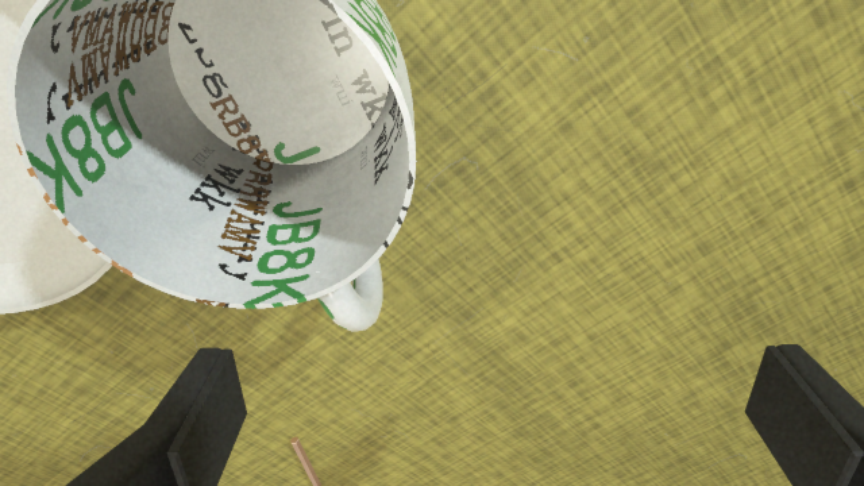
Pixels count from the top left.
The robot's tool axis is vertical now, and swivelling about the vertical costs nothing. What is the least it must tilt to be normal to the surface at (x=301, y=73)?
0 degrees.

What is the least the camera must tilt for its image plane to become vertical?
56 degrees.

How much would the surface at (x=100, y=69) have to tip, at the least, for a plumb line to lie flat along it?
4 degrees.

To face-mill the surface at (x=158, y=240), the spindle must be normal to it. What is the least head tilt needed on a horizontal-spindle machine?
1 degree.

